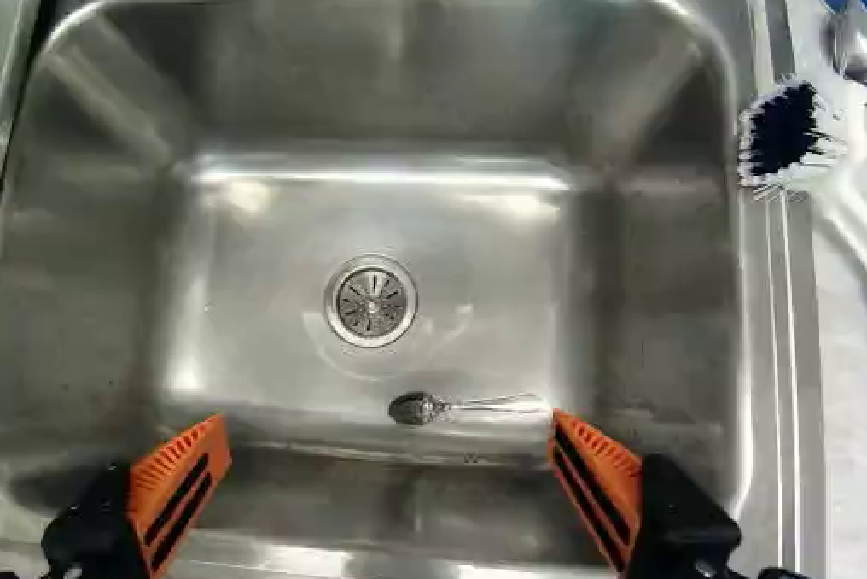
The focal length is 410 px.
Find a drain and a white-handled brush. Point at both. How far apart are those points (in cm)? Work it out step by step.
Drain: at (371, 303), depth ≈ 47.4 cm
White-handled brush: at (809, 149), depth ≈ 22.3 cm
Offset across the image ≈ 26.6 cm
Depth offset = 47.4 - 22.3 = 25.1 cm
Total distance = √(offset across the image² + depth offset²) = √(26.6² + 25.1²) = 36.6 cm
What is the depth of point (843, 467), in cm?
23.9
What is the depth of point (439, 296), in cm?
46.8
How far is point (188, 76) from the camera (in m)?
0.399
